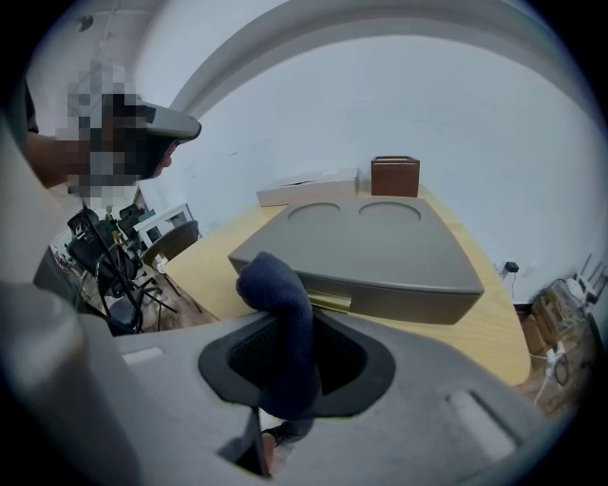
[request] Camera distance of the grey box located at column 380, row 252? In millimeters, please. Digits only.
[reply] 115
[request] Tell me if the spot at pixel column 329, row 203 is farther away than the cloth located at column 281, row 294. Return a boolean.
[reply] true
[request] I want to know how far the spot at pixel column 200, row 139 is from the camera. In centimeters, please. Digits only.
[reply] 75.9
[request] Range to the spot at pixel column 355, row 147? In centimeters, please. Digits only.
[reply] 47.6
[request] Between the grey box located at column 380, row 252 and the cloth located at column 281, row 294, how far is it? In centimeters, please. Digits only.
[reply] 8.9
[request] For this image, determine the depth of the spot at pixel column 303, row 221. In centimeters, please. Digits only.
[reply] 20.0
